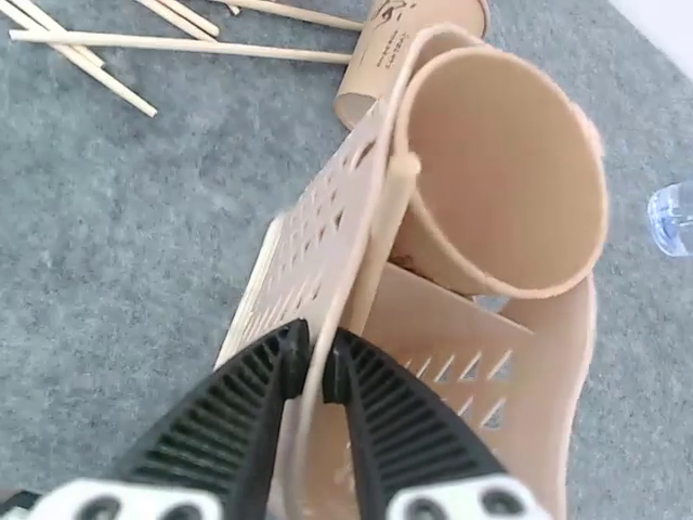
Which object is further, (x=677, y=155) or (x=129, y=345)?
(x=677, y=155)

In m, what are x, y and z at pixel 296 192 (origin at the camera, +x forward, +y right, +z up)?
(0.286, -0.036, 0.040)

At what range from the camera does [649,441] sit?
38.2 cm

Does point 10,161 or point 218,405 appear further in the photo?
point 10,161

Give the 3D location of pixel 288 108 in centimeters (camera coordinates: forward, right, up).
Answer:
(29.2, -4.1, 9.1)

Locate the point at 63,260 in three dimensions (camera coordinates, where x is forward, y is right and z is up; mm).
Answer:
(231, -139, 0)

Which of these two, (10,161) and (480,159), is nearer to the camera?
(480,159)

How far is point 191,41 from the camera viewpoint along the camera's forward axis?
0.863ft

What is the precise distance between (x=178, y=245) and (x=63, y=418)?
0.310ft

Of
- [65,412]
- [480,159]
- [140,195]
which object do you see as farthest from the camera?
[140,195]

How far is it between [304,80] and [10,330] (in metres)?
0.204

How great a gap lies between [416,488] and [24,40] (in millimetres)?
273

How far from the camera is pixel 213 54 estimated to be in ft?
0.908

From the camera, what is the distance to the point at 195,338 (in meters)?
0.250

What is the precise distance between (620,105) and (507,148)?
33.5 centimetres

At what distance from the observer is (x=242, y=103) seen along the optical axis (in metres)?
0.280

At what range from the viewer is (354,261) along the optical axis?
0.125 m

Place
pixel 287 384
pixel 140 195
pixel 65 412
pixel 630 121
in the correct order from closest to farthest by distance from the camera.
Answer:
1. pixel 287 384
2. pixel 65 412
3. pixel 140 195
4. pixel 630 121

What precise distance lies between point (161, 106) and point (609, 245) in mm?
343

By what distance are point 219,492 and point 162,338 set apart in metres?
0.183

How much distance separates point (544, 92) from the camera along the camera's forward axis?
0.146 metres

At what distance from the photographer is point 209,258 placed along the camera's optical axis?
0.851 feet

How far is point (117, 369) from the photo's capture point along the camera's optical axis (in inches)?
9.15
